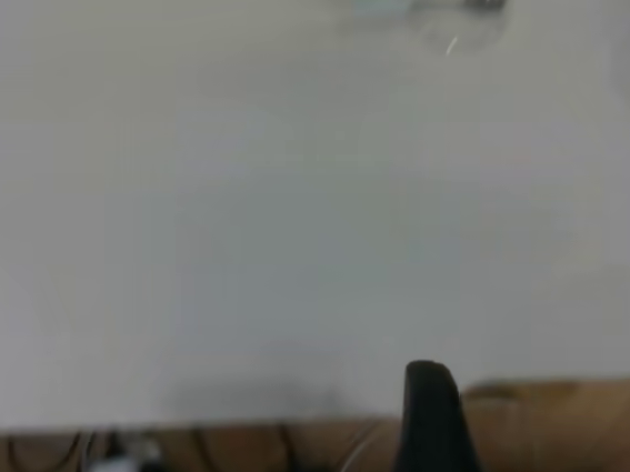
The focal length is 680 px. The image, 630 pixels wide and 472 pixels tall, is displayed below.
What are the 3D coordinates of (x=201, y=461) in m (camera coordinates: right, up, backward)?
(-0.196, -0.392, -1.178)

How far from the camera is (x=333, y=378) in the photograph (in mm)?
515

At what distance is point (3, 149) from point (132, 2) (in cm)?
15.8

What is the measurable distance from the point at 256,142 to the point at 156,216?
0.323ft

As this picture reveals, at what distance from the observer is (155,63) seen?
560 mm

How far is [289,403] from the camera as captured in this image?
51.0cm

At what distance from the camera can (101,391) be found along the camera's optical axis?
1.666 ft

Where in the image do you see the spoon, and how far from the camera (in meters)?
[390, 2], 0.577 meters

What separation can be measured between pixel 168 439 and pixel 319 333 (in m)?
0.76

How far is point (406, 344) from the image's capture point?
521 millimetres

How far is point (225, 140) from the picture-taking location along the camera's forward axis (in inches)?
21.65

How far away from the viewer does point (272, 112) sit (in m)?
0.56

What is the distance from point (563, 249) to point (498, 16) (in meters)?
0.20

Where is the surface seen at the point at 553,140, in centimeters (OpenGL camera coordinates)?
(19.4, 7.8, -55.7)

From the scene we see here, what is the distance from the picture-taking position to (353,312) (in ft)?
1.72
